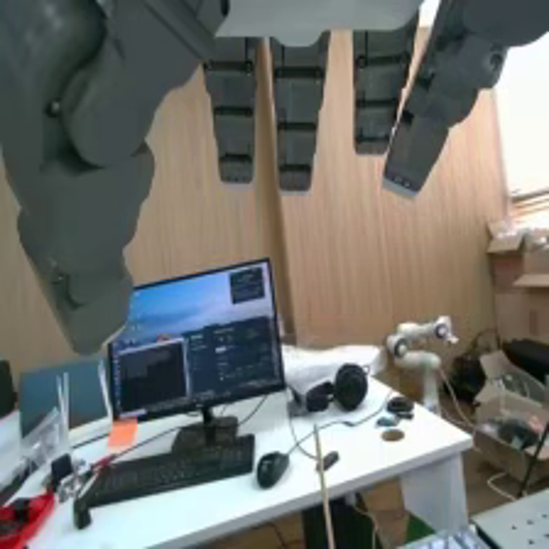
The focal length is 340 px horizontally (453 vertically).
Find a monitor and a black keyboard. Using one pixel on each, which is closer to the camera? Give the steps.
Monitor: pixel (202, 341), depth ≈ 107.5 cm
Black keyboard: pixel (123, 481), depth ≈ 88.0 cm
Depths: 88.0 < 107.5
Answer: black keyboard
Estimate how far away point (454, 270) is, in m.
3.017
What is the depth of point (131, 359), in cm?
106.4
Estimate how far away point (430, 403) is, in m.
2.663
